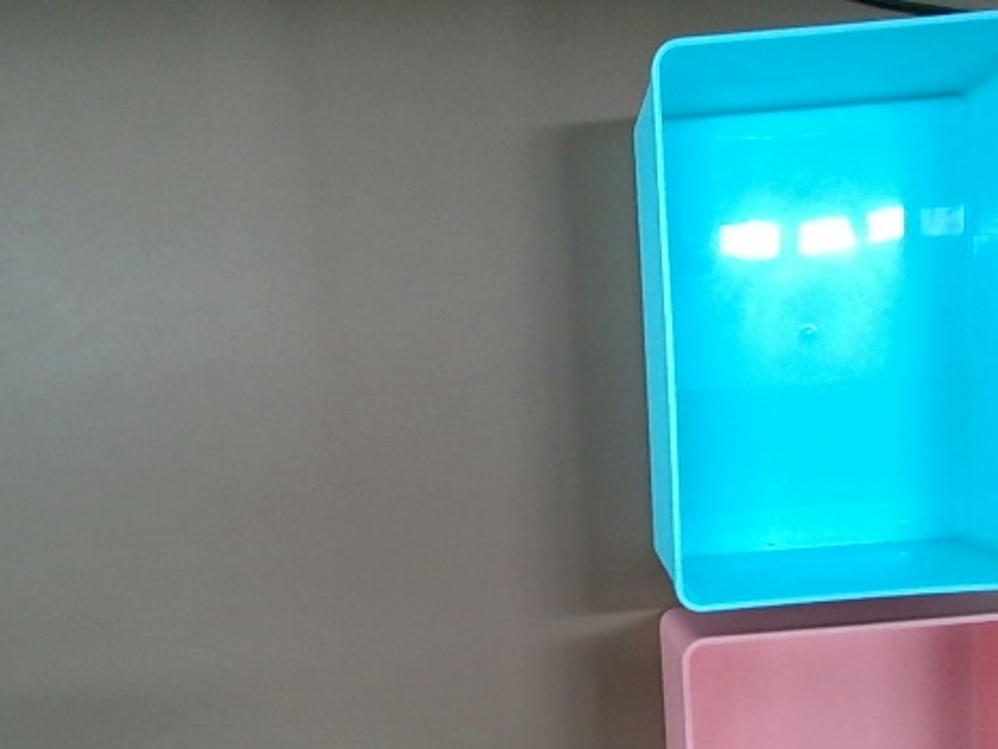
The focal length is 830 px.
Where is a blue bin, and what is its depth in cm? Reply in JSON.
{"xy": [870, 193], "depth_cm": 55.3}
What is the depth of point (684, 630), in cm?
52.6
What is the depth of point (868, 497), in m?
0.576
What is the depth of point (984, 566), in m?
0.514
